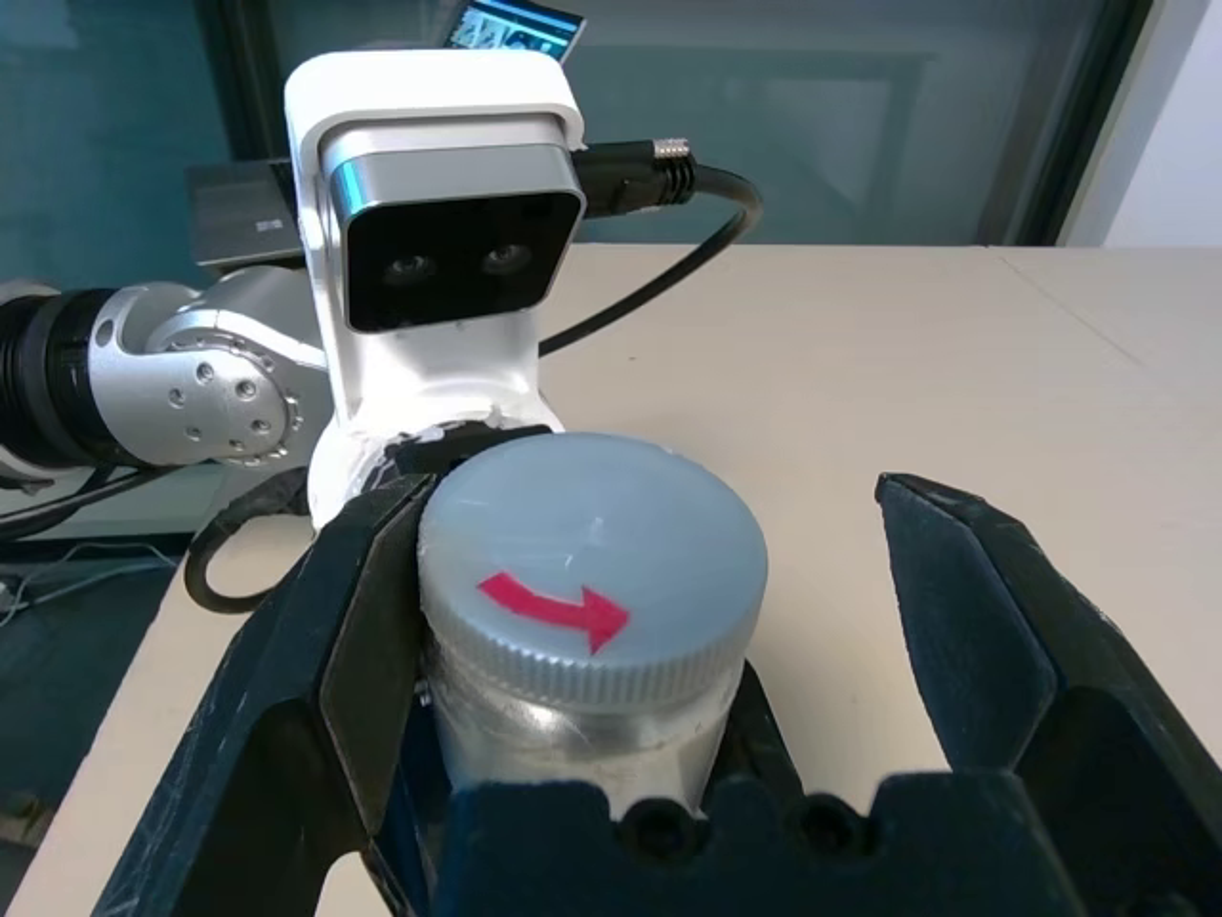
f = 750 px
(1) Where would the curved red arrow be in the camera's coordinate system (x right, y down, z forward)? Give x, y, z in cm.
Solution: 0.0, 2.0, 9.5
